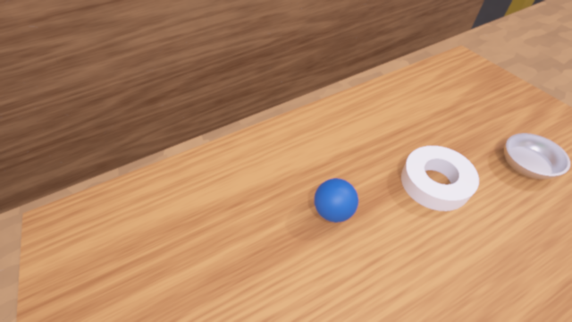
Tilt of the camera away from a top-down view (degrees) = 39
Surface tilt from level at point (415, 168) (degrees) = 0
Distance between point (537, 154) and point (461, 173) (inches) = 4.1
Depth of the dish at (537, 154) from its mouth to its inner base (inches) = 0.5
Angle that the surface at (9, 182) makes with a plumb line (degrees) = 0
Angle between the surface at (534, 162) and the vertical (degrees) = 90
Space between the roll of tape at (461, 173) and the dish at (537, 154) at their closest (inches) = 1.7
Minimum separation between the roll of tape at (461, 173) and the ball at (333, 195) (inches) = 2.2
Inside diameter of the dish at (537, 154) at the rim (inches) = 2.0
